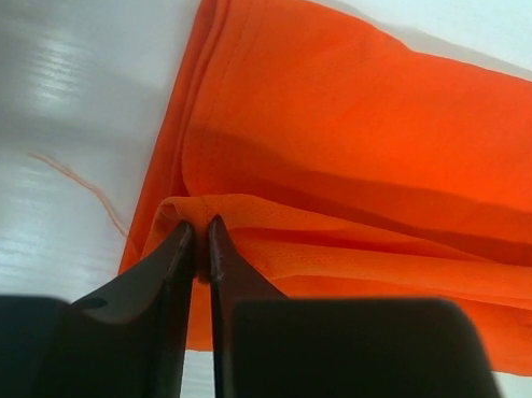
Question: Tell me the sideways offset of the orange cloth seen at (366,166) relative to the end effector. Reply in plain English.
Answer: About 7.4 cm to the right, I think.

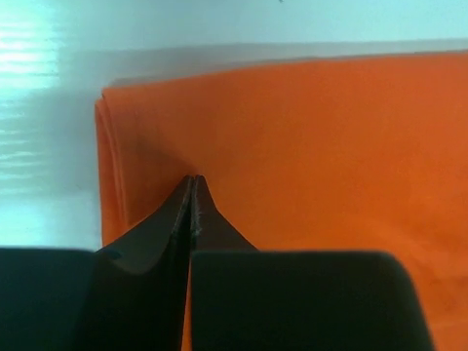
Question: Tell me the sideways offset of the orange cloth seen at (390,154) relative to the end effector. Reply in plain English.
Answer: About 8.9 cm to the right, I think.

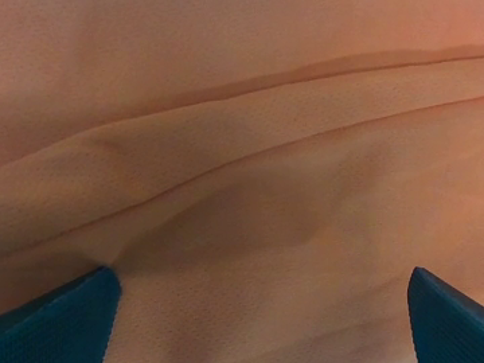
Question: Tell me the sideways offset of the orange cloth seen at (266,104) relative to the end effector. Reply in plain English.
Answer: About 0.2 cm to the right, I think.

